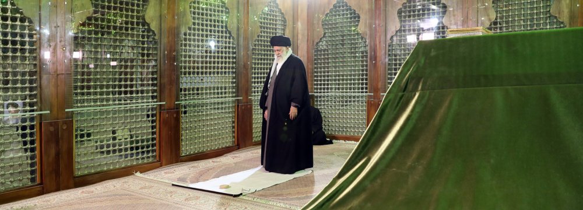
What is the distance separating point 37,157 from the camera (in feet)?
12.3

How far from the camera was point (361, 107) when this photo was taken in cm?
662

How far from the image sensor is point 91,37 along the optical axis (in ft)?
13.5

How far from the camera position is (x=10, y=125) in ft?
11.7

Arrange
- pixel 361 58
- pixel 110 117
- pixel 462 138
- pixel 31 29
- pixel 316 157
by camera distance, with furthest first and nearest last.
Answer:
1. pixel 361 58
2. pixel 316 157
3. pixel 110 117
4. pixel 31 29
5. pixel 462 138

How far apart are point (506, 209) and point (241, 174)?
3.04 metres

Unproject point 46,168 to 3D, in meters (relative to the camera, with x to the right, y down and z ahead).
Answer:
(-2.01, 0.53, 3.77)

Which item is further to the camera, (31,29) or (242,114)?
(242,114)

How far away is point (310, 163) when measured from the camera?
461cm

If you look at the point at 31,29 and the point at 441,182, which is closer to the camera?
the point at 441,182

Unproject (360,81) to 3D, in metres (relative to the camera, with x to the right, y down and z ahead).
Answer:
(1.00, -0.34, 6.63)

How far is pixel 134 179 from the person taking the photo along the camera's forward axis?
4293mm

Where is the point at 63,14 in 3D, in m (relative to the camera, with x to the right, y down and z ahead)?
(-1.93, -0.77, 3.88)

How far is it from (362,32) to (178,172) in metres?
3.37

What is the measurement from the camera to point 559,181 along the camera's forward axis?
61.4 inches

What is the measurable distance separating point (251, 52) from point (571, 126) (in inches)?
187

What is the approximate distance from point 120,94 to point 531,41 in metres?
3.74

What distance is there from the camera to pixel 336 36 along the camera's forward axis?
266 inches

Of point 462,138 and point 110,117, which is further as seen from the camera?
point 110,117

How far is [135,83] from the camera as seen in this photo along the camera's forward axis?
456cm

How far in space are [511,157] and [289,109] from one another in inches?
117

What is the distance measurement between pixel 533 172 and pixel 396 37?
4903 mm

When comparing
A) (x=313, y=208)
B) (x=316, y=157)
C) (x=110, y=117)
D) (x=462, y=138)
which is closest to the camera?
(x=462, y=138)
